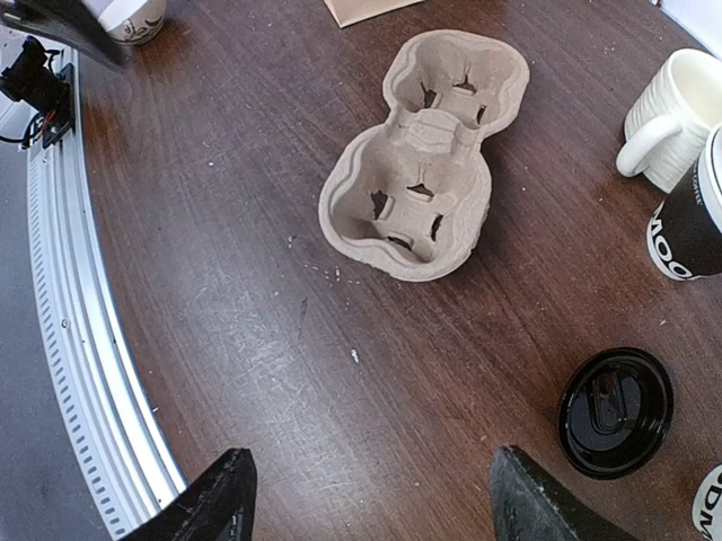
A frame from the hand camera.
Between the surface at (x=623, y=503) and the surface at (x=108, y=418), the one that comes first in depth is the surface at (x=623, y=503).
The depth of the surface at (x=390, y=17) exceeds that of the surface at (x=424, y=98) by 2 inches.
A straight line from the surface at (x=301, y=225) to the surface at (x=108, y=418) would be 10 inches long.
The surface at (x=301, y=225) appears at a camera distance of 12 inches.
